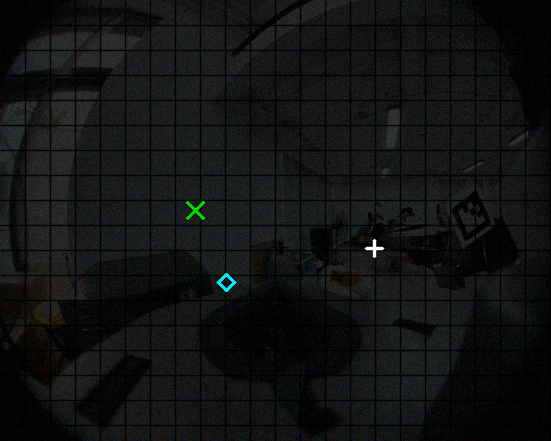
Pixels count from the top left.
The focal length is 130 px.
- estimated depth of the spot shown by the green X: 1.2 m
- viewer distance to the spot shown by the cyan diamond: 1.4 m
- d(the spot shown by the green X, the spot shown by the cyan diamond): 0.9 m
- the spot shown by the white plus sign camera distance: 4.4 m
